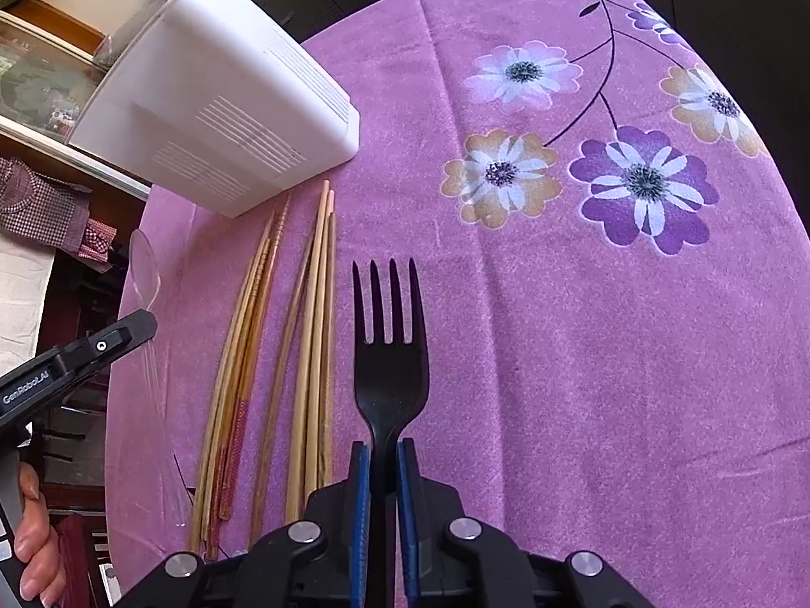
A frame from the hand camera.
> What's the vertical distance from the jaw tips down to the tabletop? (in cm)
The tips are 4.6 centimeters up.
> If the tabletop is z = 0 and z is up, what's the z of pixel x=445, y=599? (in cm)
It's 9.0 centimeters up.
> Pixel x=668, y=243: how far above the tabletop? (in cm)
It's 0.0 centimeters up.
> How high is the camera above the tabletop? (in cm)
The camera is at 16.1 centimeters.
